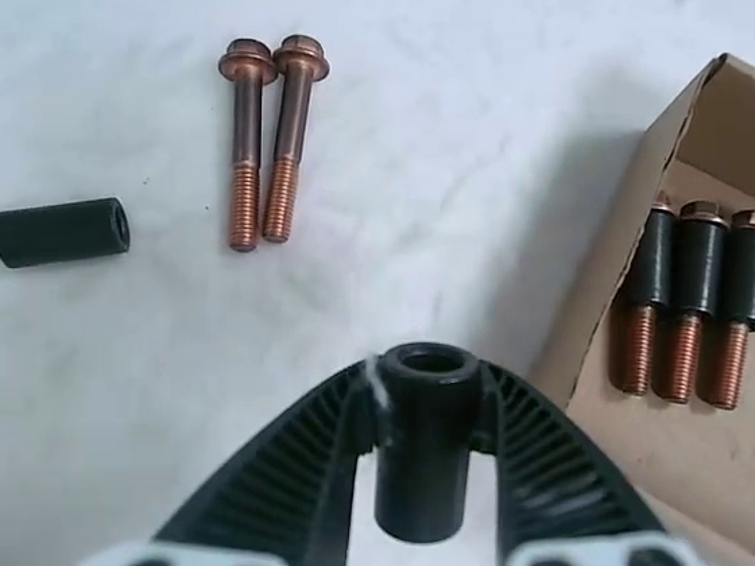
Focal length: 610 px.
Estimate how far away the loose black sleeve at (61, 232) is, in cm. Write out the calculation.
Actual size ≈ 1.8 cm
Edge pixels: (58, 205), (66, 261)
Size in pixels = sqrt((66 - 58)^2 + (261 - 205)^2) = 57 px
Depth = focal length * actual size / size in pixels = 610 * 1.8 / 57 = 19.3 cm
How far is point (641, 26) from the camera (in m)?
0.279
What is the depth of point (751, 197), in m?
0.256
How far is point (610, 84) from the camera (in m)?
0.267
